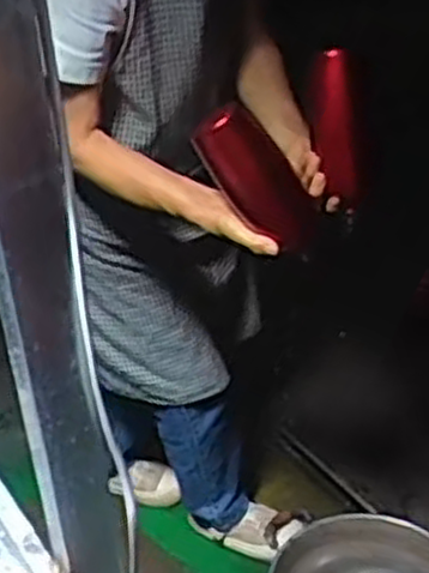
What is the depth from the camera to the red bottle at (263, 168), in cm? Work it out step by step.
Opposite edges: (209, 116), (309, 245)
True size parallel to the image plane: about 20.5 cm
Apparent size = sqrt((309 - 209)^2 + (245 - 116)^2) = 163 px
Focal length: about 910 px
Depth = focal length * true size / apparent size = 910 * 20.5 / 163 = 114.4 cm
